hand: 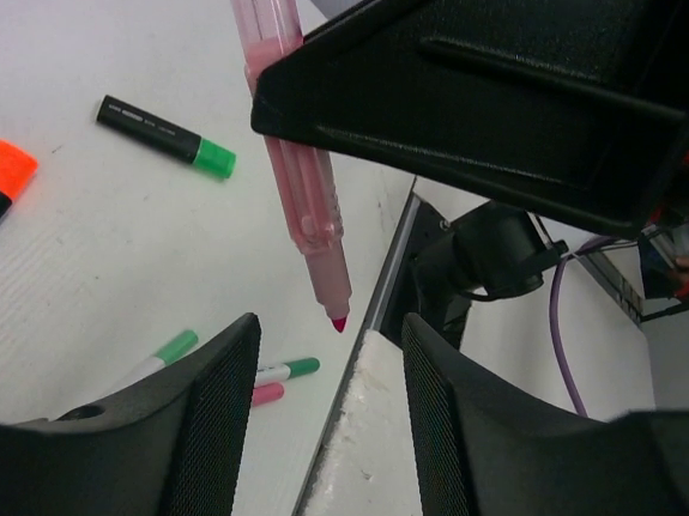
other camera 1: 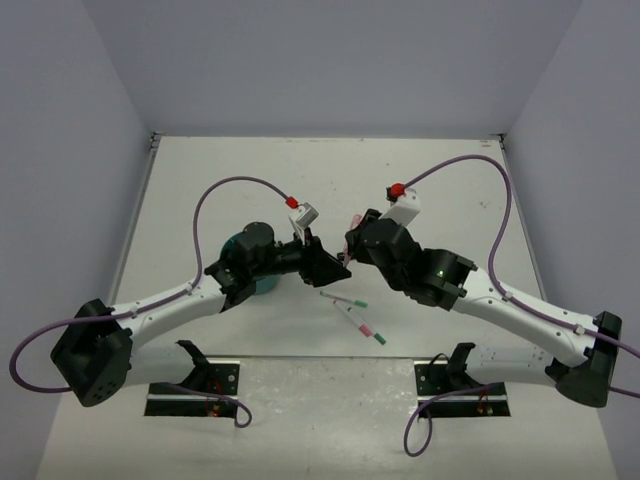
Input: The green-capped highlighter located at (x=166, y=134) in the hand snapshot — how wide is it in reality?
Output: 2.3 centimetres
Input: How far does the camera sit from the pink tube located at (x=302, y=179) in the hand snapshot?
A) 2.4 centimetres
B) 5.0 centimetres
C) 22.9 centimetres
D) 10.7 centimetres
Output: D) 10.7 centimetres
